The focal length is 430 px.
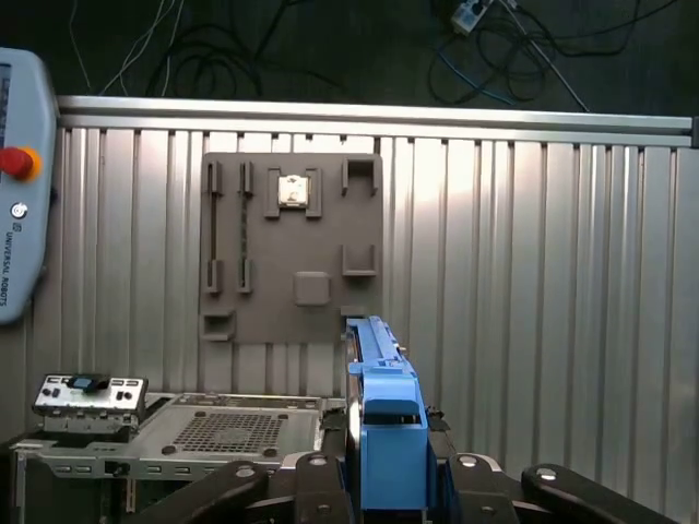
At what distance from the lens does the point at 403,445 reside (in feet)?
0.426

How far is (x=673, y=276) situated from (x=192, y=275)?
22.54 inches

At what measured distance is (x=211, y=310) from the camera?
0.459 meters

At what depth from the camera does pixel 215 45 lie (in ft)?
4.318

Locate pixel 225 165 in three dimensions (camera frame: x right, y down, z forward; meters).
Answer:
(-0.141, -0.116, 0.490)

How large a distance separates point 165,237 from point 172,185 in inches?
2.41

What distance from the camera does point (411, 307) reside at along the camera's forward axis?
50.6 cm

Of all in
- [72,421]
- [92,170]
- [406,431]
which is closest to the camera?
[406,431]

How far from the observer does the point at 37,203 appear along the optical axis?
1.501ft

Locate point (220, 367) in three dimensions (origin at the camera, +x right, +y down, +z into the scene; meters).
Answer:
(-0.150, 0.116, 0.500)

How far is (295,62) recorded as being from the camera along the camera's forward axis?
131.9cm

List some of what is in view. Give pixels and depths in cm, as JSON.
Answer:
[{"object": "disk", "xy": [382, 431], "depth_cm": 13.0}]

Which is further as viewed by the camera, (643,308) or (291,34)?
(291,34)

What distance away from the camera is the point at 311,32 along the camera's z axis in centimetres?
131.7

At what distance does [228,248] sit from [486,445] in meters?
0.380

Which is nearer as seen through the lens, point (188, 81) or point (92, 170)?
point (92, 170)

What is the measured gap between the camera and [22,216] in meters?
0.456

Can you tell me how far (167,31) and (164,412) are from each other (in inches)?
51.31
